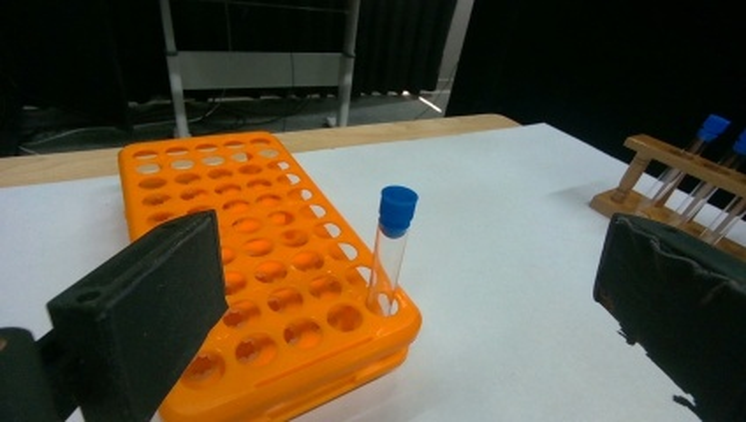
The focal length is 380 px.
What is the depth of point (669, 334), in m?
0.07
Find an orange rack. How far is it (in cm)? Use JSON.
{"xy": [299, 345], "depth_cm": 18.1}
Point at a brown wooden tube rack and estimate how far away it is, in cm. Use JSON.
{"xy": [620, 199], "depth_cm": 41.2}
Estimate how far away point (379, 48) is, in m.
2.27
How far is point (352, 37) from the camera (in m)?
1.69
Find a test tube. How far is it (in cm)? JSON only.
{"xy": [396, 196], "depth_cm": 16.6}
